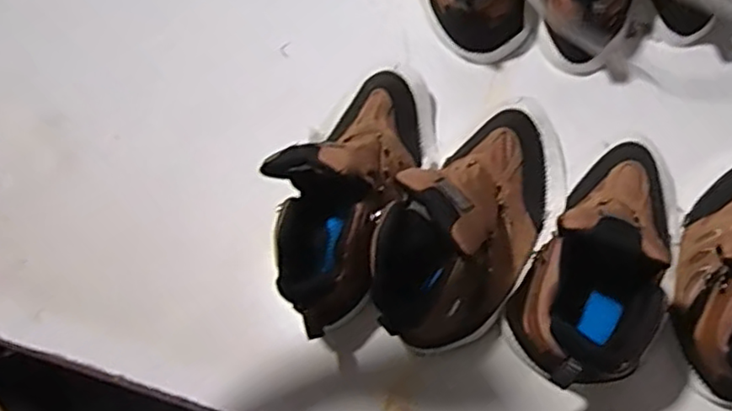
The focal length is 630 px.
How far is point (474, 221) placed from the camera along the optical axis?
0.561 metres

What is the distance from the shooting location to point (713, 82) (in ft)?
2.311

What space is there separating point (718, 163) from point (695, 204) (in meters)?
0.059

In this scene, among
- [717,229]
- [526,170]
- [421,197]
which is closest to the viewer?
[421,197]

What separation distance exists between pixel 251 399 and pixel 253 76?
39.2cm

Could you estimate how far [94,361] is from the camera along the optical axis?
0.715 meters

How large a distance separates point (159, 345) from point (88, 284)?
0.386ft

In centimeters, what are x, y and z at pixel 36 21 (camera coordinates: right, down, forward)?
(-41.2, -23.5, 90.2)

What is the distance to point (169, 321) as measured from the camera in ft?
2.378

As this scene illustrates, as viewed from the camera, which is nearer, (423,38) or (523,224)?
(523,224)

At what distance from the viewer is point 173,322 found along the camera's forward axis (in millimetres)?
723

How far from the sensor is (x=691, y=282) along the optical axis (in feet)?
1.915

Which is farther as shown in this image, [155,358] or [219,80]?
[219,80]

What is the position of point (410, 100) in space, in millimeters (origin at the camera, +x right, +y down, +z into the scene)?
(55, -120, 733)

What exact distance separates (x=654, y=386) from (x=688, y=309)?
0.289ft

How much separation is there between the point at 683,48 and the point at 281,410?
62.2 centimetres

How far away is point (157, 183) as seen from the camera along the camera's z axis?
81.4cm

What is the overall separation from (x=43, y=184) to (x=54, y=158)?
3.3cm

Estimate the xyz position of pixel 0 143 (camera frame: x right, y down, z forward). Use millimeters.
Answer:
(-423, -71, 833)

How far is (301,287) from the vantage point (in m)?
0.597

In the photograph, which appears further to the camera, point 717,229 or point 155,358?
point 155,358

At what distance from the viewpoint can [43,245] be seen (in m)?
0.791

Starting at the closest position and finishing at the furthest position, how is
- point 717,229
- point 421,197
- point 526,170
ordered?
point 421,197
point 717,229
point 526,170
